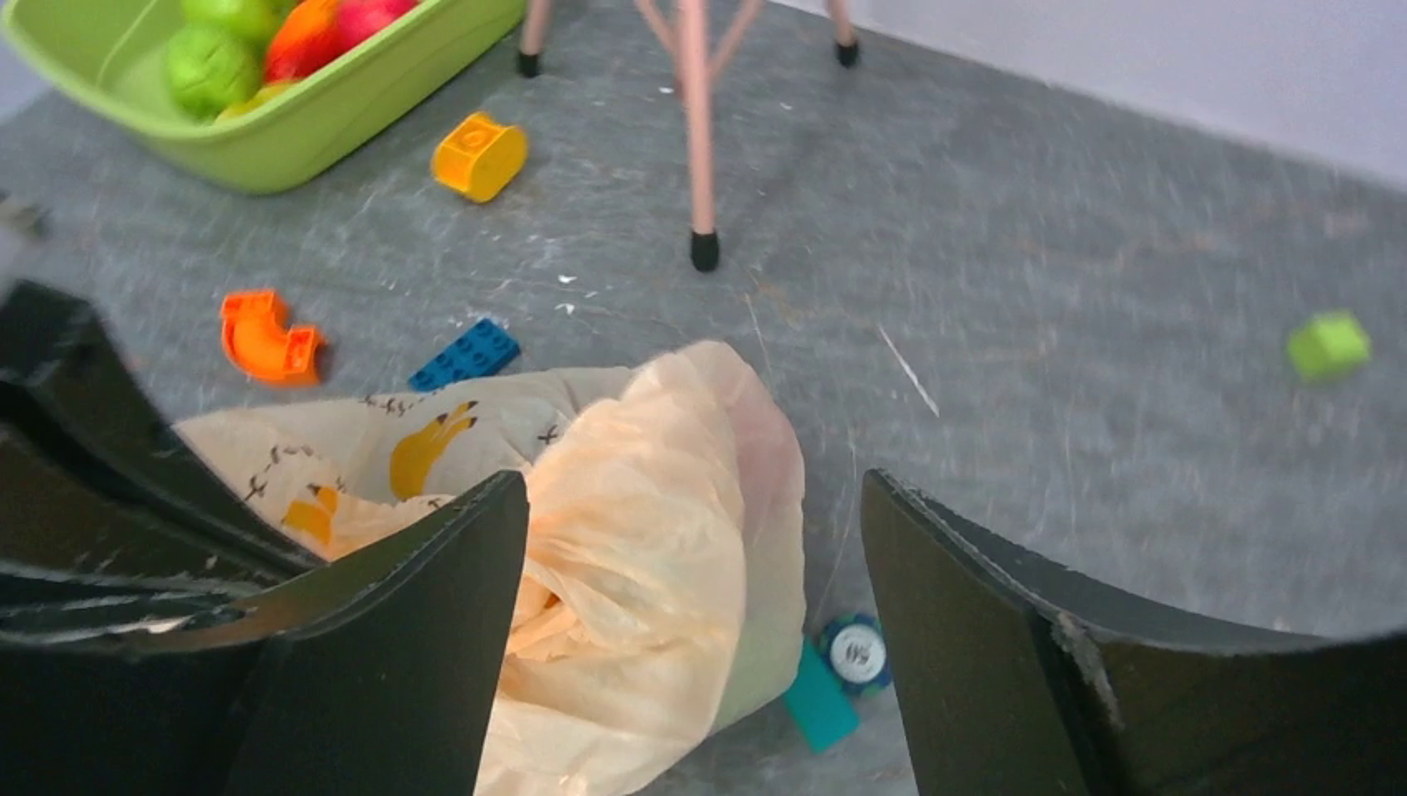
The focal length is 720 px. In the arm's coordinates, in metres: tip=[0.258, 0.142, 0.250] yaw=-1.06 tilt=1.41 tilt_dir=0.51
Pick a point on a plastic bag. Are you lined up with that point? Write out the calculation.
Plastic bag: pixel (652, 650)
Where the gripper would land if lowered straight down: (694, 583)
Offset right in the image ≈ -0.013 m
Offset up in the image ≈ -0.018 m
Image right, in the arm's axes = (cos(yaw), sin(yaw)) = (cos(-1.06), sin(-1.06)) = (0.489, -0.872)
Image up, in the arm's axes = (-sin(yaw), cos(yaw)) = (0.872, 0.489)
Move = offset right × image right + offset up × image up = -0.013 × (0.489, -0.872) + (-0.018) × (0.872, 0.489) = (-0.022, 0.003) m
Target = tip + move = (0.258, 0.142) + (-0.022, 0.003) = (0.236, 0.145) m
Length of the move = √((-0.022)² + 0.003²) = 0.022 m
Lined up (within 0.02 m)? 0.022 ≥ 0.02, so no
